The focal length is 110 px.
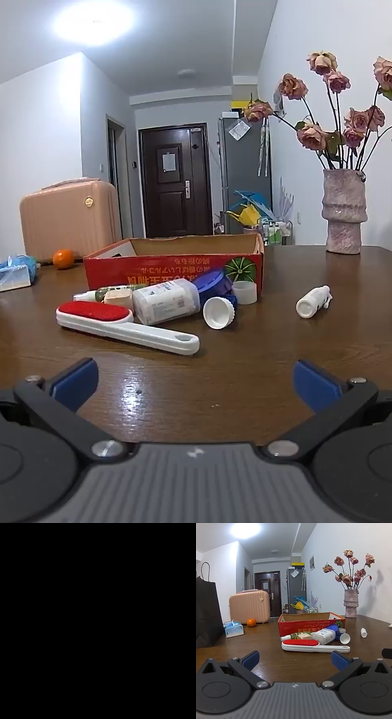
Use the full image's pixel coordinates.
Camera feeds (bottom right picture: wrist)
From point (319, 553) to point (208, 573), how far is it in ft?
10.065

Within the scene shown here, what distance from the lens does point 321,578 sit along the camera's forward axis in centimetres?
205.9

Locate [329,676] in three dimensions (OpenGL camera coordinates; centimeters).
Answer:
(8.5, -13.1, -23.5)

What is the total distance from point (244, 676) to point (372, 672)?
91 millimetres

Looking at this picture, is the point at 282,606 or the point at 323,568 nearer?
the point at 323,568

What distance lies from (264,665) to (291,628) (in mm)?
247

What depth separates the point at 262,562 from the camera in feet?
14.529

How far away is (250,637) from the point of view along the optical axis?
52.8cm

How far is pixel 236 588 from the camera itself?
272.2 centimetres

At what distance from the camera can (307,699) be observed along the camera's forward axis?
46mm

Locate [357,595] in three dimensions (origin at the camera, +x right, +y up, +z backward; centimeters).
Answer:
(53.7, 22.0, -83.0)

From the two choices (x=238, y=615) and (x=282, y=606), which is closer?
(x=238, y=615)

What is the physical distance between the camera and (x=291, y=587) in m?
3.336

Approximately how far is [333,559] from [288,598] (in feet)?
7.280

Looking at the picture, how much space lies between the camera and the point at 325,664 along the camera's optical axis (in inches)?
11.24

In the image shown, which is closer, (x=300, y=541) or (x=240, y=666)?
(x=240, y=666)

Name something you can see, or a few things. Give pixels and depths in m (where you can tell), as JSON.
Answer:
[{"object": "small white bottle", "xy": [363, 632], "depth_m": 0.433}, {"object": "tissue pack", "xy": [233, 629], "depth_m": 0.538}, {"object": "blue lid", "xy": [333, 628], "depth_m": 0.467}, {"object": "pink suitcase", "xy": [249, 606], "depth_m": 0.760}, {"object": "green spray bottle", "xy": [294, 636]}, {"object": "white cup", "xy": [344, 638], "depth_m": 0.403}]

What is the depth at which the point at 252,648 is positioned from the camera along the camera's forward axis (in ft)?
1.343
